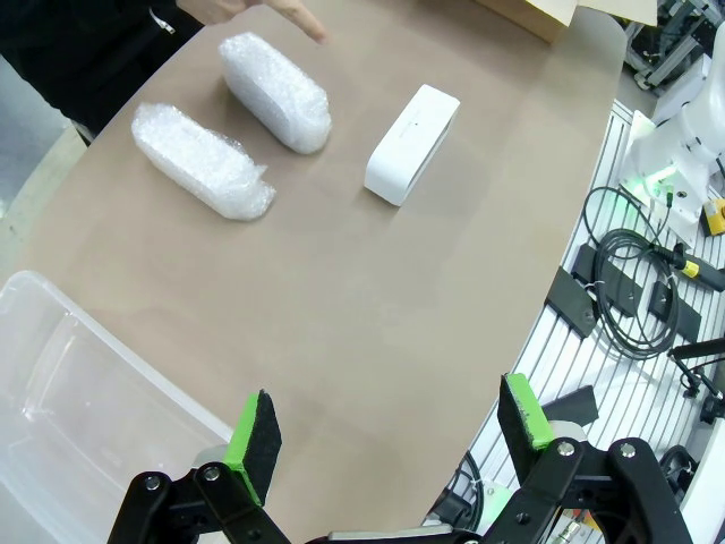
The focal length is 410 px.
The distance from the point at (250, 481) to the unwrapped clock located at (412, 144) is 36.7 cm.
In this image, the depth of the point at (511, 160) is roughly 49.4 cm.
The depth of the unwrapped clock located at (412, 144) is 40.3 cm.
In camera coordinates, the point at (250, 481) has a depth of 10.1 cm.
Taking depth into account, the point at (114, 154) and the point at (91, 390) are 29.2 cm apart.
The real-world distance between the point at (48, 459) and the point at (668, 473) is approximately 97.2 cm.
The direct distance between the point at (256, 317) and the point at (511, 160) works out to 36.8 cm.
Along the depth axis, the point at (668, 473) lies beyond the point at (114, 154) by 9.6 cm.
